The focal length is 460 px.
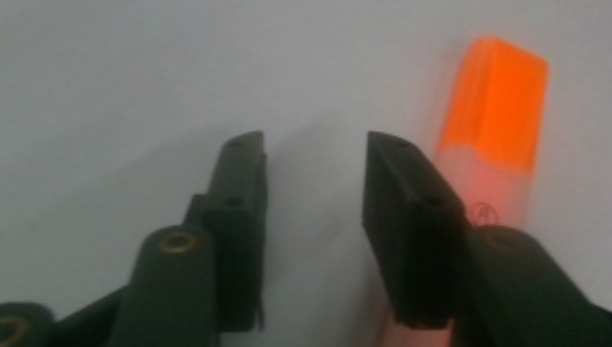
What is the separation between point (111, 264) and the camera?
4.31 inches

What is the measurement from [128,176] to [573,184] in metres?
0.133

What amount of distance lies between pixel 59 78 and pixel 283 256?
0.079m

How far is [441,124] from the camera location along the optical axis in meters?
0.143

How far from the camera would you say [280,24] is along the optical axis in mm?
142

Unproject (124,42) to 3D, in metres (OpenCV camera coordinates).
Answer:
(-0.054, -0.038, 0.128)

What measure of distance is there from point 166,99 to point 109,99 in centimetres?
1.5

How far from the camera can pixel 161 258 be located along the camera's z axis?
0.066 metres

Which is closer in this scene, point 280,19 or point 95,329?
point 95,329

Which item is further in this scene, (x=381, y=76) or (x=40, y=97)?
(x=381, y=76)

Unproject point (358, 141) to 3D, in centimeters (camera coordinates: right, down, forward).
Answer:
(1.5, -1.0, 13.5)

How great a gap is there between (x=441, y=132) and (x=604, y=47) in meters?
0.079

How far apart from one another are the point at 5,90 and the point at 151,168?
4.6 cm

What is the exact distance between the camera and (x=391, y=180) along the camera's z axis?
3.35 inches

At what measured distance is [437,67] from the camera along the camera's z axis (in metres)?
0.149

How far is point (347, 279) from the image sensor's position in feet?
0.399

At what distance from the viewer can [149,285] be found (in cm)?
6.1

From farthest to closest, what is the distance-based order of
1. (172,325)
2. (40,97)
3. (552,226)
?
(552,226), (40,97), (172,325)

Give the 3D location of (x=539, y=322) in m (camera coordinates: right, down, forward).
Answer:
(0.028, 0.018, 0.058)

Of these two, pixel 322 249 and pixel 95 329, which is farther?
pixel 322 249

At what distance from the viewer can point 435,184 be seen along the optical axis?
0.082m

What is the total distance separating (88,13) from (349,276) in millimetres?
107

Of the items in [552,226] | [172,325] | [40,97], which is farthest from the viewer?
[552,226]
